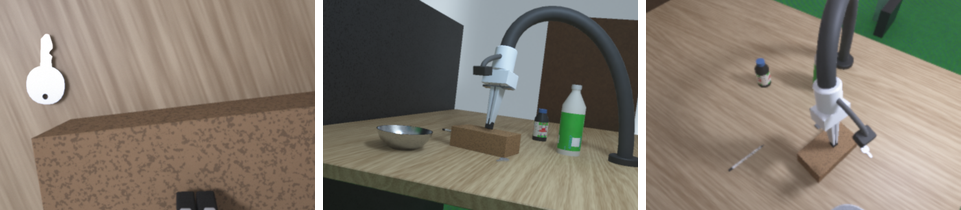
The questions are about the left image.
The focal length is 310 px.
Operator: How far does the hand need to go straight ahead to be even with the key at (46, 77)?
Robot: 73 mm.
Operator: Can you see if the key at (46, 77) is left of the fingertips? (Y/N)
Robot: Y.
